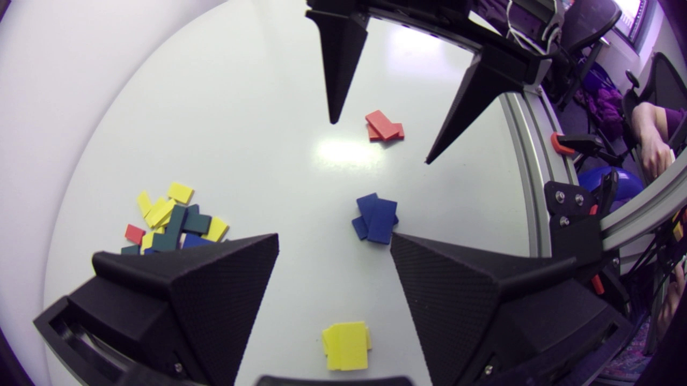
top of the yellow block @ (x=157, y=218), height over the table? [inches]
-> 0.6 inches
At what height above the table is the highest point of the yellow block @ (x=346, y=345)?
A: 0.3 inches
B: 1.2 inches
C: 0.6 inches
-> B
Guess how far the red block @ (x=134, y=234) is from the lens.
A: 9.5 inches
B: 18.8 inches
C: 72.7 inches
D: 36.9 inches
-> A
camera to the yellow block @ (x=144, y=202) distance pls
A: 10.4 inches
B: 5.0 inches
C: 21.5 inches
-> A
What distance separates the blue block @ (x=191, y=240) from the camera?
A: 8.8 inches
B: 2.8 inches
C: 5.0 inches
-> A
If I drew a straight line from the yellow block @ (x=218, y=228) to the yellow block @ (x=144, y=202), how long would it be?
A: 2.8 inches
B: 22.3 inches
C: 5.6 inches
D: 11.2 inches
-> C
